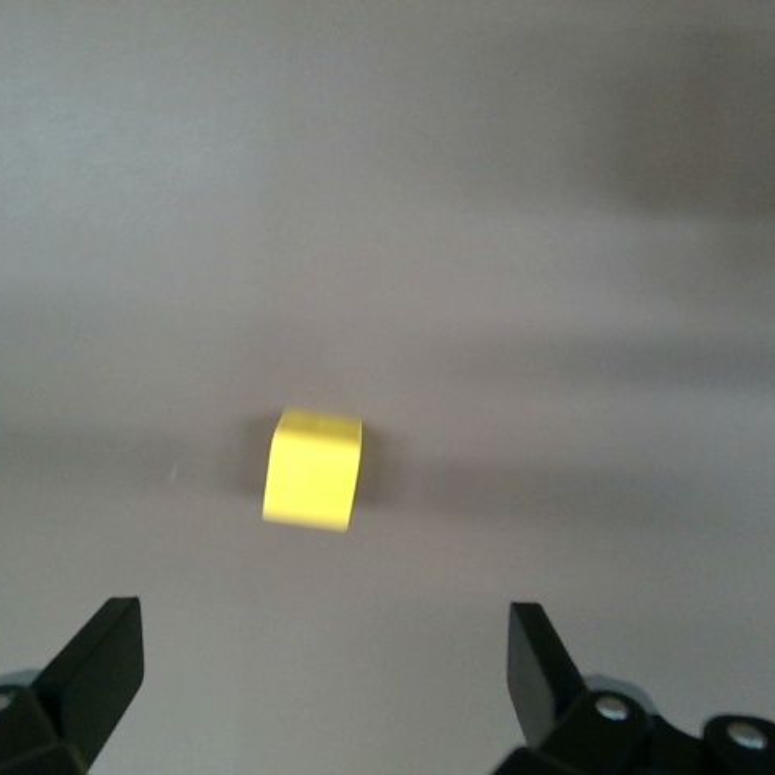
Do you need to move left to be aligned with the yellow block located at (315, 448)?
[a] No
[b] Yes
b
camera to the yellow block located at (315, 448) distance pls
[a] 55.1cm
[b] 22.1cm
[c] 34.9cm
c
